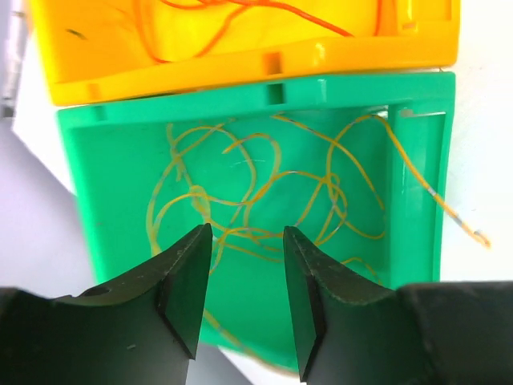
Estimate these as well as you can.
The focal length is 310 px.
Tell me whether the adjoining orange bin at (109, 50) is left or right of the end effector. left
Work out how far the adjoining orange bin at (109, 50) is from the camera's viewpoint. 171 mm
